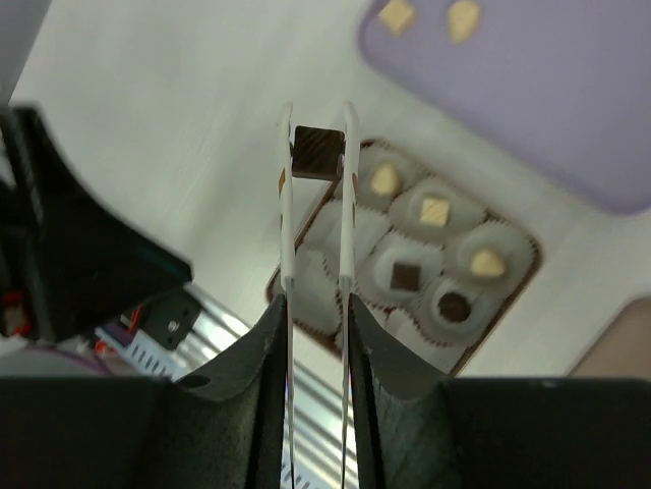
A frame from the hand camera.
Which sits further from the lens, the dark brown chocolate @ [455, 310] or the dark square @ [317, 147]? The dark brown chocolate.
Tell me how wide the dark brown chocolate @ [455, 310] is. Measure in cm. Approx. 3.1 cm.
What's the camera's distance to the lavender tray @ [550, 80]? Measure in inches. Approx. 13.8 in.
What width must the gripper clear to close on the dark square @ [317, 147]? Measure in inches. Approx. 0.8 in.
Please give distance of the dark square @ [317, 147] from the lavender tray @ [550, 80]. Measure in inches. Approx. 11.4 in.
